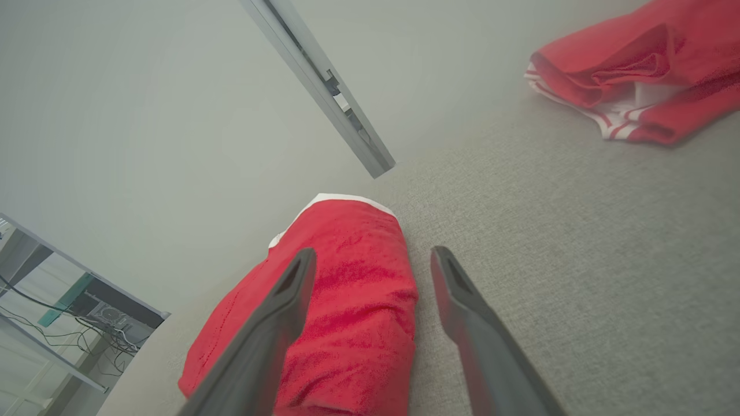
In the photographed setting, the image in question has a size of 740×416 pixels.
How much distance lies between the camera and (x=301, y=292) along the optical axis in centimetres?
8.6

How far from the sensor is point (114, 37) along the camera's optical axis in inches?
20.92

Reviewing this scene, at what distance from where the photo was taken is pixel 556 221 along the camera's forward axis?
0.177m

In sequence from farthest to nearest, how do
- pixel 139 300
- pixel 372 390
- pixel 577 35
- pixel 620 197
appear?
pixel 139 300 → pixel 577 35 → pixel 620 197 → pixel 372 390

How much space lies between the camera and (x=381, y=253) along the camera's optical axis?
0.623 ft

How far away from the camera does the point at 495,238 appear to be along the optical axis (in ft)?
0.640

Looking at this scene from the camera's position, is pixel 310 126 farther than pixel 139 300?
No

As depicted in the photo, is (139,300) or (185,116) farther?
(139,300)

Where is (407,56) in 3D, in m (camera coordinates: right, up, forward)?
(0.078, 0.358, 0.574)

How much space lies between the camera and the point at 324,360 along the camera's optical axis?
14.0 cm

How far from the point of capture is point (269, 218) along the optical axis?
805 mm

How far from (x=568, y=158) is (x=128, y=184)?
0.936 meters

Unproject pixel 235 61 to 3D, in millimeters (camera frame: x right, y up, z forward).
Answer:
(-274, 350, 575)

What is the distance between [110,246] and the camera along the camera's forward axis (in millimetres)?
849

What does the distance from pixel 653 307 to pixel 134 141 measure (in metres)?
0.906

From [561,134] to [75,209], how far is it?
43.96 inches

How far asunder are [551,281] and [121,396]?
1.883 ft

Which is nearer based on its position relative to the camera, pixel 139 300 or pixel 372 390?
pixel 372 390

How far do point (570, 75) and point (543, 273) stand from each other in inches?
7.52

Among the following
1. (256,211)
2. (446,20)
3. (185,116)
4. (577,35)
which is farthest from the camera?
(256,211)

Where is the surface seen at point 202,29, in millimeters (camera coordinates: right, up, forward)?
(-324, 394, 539)

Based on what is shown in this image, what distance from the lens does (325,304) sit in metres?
0.174

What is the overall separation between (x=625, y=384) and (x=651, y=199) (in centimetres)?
10.3
